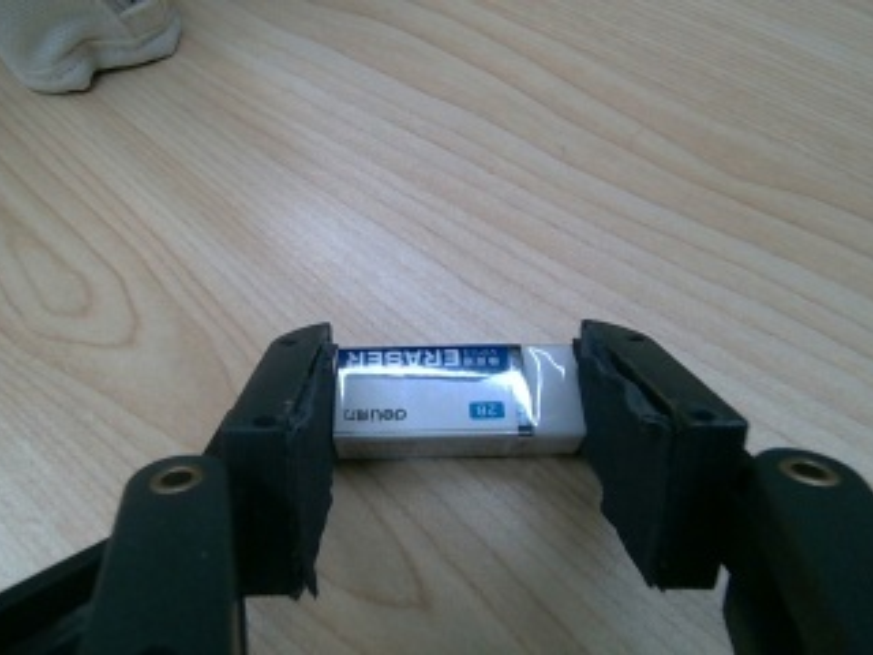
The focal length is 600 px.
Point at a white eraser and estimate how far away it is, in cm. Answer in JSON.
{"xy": [459, 399], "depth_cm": 9.0}
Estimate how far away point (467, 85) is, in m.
0.162
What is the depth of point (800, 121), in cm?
15.5
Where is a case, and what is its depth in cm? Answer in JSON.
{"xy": [69, 42], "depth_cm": 14.9}
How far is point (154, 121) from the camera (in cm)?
15.5
